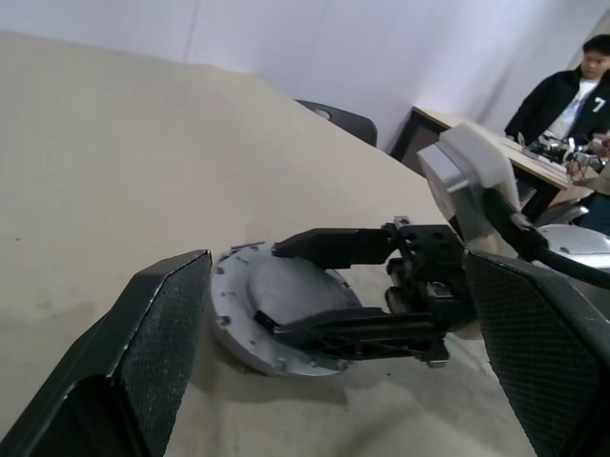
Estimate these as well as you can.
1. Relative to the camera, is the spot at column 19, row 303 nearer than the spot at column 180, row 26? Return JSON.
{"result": true}
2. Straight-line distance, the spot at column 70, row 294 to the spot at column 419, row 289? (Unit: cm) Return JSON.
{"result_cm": 18.9}
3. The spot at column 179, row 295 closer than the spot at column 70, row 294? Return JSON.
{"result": true}
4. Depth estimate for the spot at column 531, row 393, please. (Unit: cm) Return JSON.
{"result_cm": 7.3}
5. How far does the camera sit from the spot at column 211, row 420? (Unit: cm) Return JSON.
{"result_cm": 17.7}
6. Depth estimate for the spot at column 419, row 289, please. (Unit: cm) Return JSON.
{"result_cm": 19.8}
